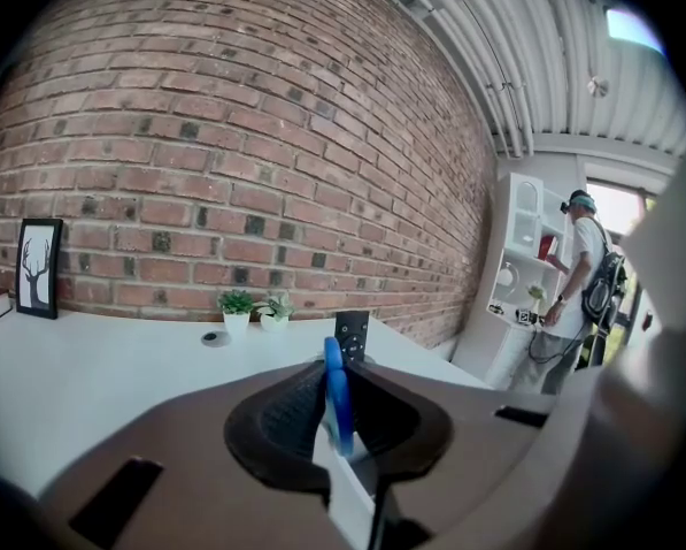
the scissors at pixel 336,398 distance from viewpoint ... 84 mm
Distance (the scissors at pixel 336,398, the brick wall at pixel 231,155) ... 446 mm
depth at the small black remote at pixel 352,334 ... 169 mm
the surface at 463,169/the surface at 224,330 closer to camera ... the surface at 224,330
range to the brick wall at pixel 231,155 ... 286 mm
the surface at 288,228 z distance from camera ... 405 mm
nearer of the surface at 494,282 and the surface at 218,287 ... the surface at 218,287
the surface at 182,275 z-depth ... 286 mm
